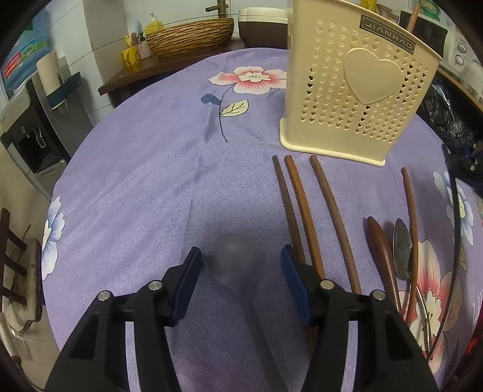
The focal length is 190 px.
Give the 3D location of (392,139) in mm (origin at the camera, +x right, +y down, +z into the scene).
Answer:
(158, -66, 137)

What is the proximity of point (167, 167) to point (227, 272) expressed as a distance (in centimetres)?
11.6

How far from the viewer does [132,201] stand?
14.9 centimetres

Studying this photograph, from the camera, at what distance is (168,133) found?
200 mm

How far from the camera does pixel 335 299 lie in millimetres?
65

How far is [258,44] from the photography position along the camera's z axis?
0.478 meters

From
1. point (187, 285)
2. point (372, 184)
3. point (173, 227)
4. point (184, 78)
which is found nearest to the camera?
point (187, 285)

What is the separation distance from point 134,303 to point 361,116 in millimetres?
208

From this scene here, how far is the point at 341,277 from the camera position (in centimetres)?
11.2

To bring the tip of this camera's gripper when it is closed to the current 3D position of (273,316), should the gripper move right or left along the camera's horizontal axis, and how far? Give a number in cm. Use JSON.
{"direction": "right", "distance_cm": 2.1}

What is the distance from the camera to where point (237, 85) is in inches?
10.67

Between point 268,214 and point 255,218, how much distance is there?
0.010 m

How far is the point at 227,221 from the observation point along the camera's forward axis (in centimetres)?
13.8

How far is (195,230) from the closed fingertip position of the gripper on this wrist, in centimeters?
3.8

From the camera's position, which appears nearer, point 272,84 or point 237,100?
point 237,100

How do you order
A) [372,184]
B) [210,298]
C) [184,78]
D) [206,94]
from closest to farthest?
[210,298]
[372,184]
[206,94]
[184,78]

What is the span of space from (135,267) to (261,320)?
0.319 feet

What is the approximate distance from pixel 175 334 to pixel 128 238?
0.276 ft

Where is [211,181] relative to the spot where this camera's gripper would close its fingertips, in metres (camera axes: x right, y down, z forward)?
(-0.026, -0.052, 0.027)

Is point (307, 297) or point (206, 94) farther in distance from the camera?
point (206, 94)

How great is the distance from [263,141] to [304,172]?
0.178ft

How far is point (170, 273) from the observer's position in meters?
0.088

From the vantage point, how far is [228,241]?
13.0 centimetres

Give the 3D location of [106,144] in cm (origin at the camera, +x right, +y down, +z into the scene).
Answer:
(-19.4, -8.4, 20.4)

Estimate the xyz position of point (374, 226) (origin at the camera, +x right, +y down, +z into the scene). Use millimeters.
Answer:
(107, 19, 120)

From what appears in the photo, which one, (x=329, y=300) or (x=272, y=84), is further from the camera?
(x=272, y=84)

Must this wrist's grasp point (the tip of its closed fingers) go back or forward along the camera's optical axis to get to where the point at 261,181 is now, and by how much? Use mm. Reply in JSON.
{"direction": "forward", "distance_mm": 27}
